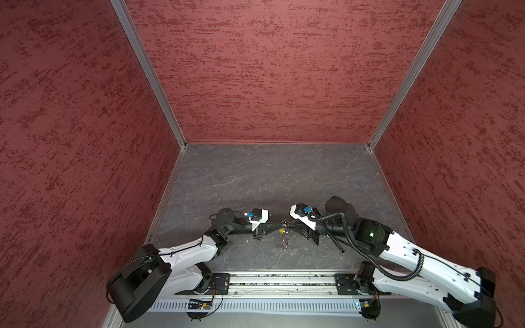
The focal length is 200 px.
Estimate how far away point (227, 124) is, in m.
1.16
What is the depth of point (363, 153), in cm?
120.3
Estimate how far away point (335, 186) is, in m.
1.05
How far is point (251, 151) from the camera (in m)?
1.20
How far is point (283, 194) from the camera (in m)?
1.01
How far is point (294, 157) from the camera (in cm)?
117.7
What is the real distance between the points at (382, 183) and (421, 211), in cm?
24.5
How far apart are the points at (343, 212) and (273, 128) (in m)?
0.79
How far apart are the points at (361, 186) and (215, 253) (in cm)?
80.3
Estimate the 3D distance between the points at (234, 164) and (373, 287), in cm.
82.8
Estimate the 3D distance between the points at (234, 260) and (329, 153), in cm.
78.9
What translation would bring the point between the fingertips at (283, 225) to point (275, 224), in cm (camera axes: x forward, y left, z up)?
-1.6, 2.8, 0.7
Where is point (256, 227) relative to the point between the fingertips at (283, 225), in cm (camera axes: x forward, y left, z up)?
-5.0, 9.1, 0.9
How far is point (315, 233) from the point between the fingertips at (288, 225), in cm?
10.7
